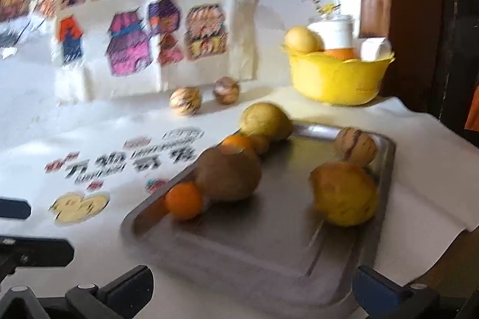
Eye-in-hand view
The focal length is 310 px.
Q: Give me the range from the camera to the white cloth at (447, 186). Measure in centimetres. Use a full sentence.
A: In camera coordinates, the white cloth at (447, 186) has a depth of 32.0 cm.
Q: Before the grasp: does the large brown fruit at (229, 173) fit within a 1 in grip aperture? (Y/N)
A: N
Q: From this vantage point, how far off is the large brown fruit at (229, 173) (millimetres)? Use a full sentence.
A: The distance from the camera to the large brown fruit at (229, 173) is 273 mm.
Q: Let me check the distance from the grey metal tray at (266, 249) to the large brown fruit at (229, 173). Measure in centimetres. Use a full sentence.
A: The real-world distance between the grey metal tray at (266, 249) and the large brown fruit at (229, 173) is approximately 7.5 cm.
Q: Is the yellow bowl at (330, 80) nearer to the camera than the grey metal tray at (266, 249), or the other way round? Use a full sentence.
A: Comparing how far the grey metal tray at (266, 249) and the yellow bowl at (330, 80) are from the camera, the nearer is the grey metal tray.
